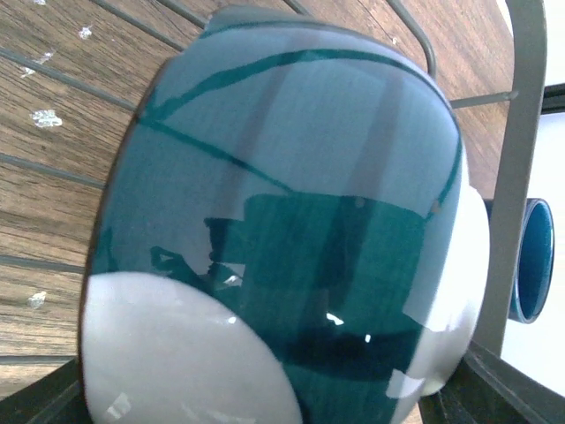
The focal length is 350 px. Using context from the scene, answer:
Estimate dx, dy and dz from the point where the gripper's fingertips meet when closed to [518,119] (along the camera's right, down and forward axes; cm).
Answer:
(8.4, -6.8, 2.8)

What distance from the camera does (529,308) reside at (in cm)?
25.7

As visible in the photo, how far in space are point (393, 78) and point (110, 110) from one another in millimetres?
119

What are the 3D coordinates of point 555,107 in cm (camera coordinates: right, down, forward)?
(39.5, -15.0, 49.0)

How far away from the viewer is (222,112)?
5.4 cm

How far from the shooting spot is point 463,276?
0.060 meters

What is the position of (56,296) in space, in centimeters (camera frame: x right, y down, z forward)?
(-8.5, 3.2, 12.9)

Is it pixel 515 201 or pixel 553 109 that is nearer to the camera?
pixel 515 201

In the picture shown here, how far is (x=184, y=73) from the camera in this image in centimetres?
5.8

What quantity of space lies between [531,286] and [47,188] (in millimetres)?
328

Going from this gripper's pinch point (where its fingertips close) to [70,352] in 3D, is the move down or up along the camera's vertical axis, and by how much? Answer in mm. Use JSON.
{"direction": "down", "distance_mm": 20}

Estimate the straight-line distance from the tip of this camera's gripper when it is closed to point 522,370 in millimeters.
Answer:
470

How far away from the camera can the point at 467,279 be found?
61mm

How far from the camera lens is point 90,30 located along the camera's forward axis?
0.131 metres

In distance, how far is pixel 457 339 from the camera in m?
0.063

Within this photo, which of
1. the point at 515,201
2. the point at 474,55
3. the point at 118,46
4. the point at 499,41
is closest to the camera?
the point at 515,201

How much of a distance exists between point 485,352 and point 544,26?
4.58 inches

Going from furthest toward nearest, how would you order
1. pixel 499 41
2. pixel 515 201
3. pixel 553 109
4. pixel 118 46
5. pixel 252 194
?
pixel 553 109 > pixel 499 41 > pixel 118 46 > pixel 515 201 > pixel 252 194

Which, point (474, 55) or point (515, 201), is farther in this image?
point (474, 55)

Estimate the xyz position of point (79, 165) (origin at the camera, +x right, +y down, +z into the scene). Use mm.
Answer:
(-78, -18, 131)

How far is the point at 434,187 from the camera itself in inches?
2.21

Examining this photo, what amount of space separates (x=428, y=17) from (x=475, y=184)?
18.3 cm

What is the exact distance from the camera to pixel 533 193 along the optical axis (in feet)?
1.569

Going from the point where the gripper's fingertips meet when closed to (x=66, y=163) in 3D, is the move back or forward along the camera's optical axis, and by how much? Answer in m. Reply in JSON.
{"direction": "forward", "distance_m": 0.034}

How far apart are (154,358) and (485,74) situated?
17.60 inches

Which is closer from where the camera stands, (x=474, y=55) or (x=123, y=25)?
(x=123, y=25)
